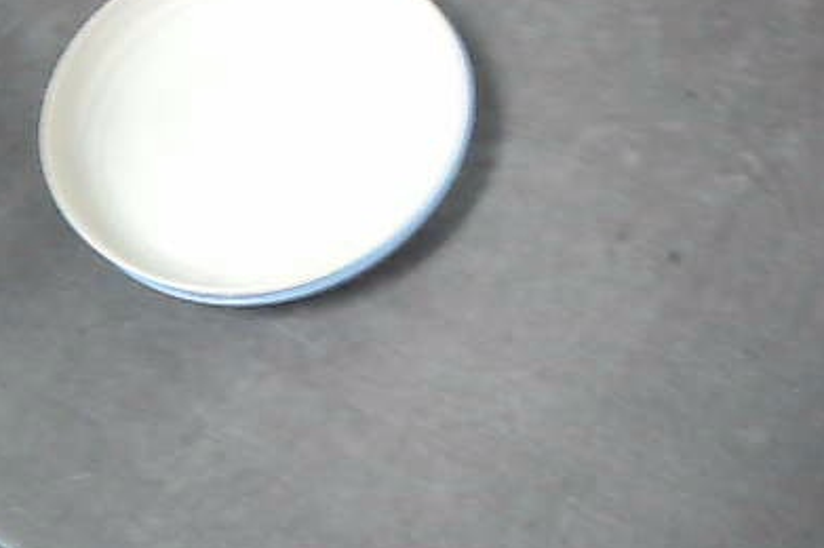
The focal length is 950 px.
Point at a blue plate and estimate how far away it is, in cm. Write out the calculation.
Pixel: (435, 188)
Edge pixels: (82, 238), (433, 4)
Apparent size = √((433 − 82)² + (238 − 4)²) = 422 px
Actual size ≈ 20.0 cm
Distance = focal length × actual size / apparent size = 950 × 20.0 / 422 = 45.0 cm
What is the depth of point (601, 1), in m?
0.478
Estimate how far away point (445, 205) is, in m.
0.449
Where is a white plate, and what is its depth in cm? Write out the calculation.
Pixel: (253, 110)
Edge pixels: (83, 238), (434, 4)
Apparent size = √((434 − 83)² + (238 − 4)²) = 422 px
Actual size ≈ 20.0 cm
Distance = focal length × actual size / apparent size = 950 × 20.0 / 422 = 45.0 cm
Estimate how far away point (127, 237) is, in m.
0.452
